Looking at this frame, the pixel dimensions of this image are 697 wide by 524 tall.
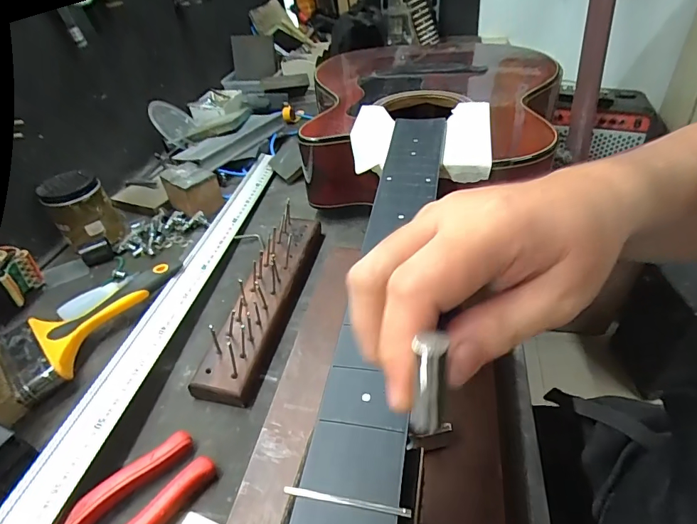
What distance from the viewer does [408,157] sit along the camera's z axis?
419 mm

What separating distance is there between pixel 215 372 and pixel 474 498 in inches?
8.94

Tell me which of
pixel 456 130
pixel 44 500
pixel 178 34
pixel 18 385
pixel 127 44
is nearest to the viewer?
pixel 44 500

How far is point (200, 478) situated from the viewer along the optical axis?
309mm

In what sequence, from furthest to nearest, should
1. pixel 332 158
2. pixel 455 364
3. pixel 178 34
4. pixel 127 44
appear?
pixel 178 34 > pixel 127 44 > pixel 332 158 > pixel 455 364

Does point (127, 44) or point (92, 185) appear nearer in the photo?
point (92, 185)

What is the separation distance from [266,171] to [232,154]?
0.085 m

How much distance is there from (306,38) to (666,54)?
0.954m

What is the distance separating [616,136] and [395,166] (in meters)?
0.978

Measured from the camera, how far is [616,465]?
16.14 inches

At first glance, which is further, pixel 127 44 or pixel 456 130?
pixel 127 44

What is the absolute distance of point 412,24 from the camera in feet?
3.794

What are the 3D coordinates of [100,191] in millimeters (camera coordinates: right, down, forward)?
(-327, -92, 559)

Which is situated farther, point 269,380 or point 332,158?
point 332,158

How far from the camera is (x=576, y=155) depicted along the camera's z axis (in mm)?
1113

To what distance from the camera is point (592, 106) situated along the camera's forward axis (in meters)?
1.067

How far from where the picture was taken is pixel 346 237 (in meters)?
0.556

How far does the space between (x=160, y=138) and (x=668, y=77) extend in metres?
1.321

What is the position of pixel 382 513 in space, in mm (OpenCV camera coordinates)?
(14, 102, 172)

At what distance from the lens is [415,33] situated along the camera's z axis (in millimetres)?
1141

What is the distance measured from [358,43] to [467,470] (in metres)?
0.865

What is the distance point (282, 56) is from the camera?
1.025m

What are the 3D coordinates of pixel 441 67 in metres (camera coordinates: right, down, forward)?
(0.141, -0.294, 0.644)
